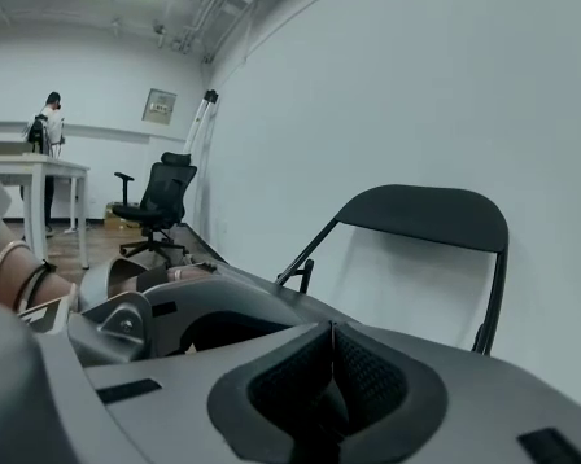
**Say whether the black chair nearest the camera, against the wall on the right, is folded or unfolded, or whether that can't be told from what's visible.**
Its backrest is upright, but its seat is hidden from view, so it can't be told for certain whether it is folded or unfolded.

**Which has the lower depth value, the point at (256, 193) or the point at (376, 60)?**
the point at (376, 60)

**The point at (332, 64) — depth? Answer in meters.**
0.81 m

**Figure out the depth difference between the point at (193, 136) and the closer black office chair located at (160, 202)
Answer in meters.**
0.35 m

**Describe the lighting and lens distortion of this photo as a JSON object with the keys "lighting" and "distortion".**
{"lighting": "soft, even indoor light with a cool tint", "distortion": "noticeable wide-angle curvature"}

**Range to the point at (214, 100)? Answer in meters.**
2.26 m

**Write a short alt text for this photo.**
Wide-angle gripper view of chairs in a white-walled workroom

